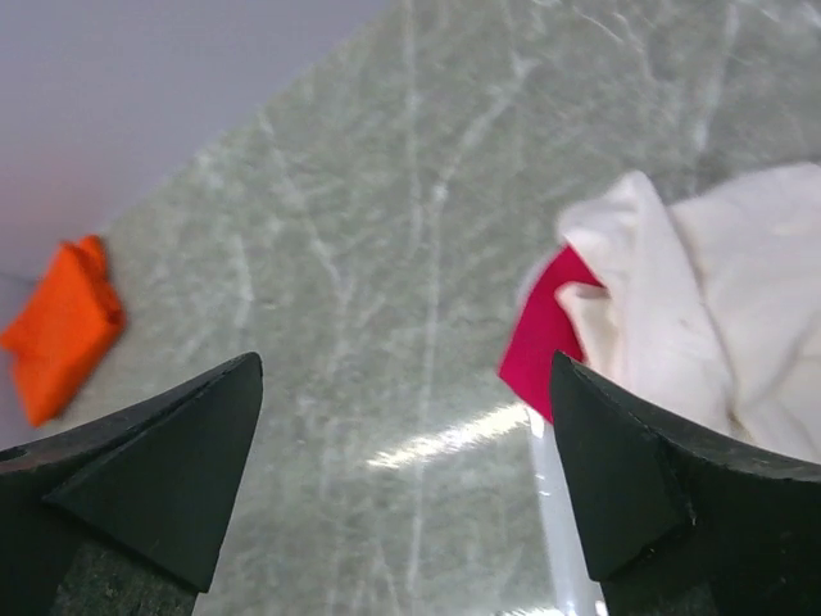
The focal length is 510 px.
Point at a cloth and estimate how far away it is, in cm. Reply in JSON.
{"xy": [72, 320], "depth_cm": 71.8}
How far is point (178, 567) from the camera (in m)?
0.100
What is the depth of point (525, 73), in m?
0.467
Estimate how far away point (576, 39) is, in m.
0.448
